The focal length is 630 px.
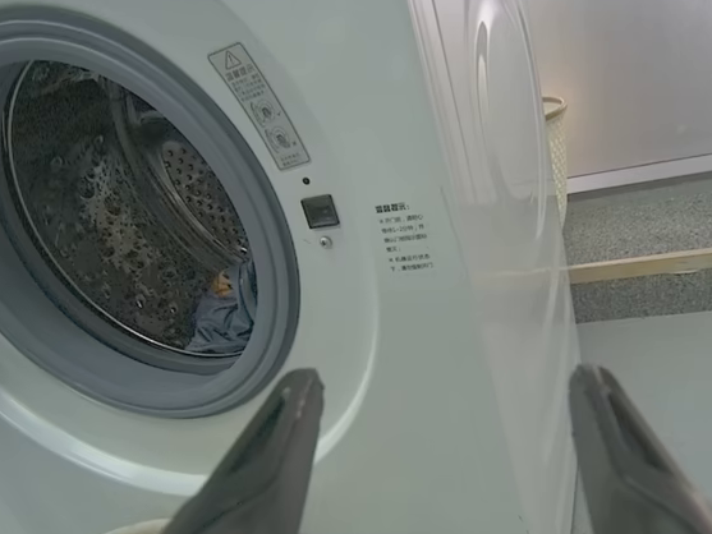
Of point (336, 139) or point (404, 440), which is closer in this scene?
point (336, 139)

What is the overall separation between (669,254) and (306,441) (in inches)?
42.36

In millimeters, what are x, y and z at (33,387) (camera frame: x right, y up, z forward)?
(-315, -120, 657)

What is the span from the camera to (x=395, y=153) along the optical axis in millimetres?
393

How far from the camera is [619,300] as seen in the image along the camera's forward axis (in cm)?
108.0

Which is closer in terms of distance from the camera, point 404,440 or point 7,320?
point 404,440

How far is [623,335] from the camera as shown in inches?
41.18

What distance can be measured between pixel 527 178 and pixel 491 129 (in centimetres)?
13.2

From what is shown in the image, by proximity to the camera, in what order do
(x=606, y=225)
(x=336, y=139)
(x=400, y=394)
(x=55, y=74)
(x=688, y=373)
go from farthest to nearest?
(x=606, y=225)
(x=688, y=373)
(x=55, y=74)
(x=400, y=394)
(x=336, y=139)

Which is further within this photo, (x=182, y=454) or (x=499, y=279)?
(x=182, y=454)

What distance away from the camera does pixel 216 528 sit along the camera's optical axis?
0.252 feet

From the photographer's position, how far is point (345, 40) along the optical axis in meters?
0.374

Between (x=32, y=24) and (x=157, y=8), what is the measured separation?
0.335 ft

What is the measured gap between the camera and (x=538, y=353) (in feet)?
1.957

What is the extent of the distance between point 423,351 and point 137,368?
0.333m

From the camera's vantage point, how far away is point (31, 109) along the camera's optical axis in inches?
24.98

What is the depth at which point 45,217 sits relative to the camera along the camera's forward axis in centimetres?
68.0

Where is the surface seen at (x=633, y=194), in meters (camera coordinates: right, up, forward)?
(0.580, 0.153, 1.265)

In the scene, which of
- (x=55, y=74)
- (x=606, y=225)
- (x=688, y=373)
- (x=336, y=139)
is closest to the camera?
(x=336, y=139)

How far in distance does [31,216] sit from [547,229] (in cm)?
53.5

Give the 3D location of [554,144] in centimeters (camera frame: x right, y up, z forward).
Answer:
(34.2, 21.2, 106.7)

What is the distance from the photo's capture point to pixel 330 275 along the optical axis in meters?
0.472

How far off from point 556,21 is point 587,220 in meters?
0.393
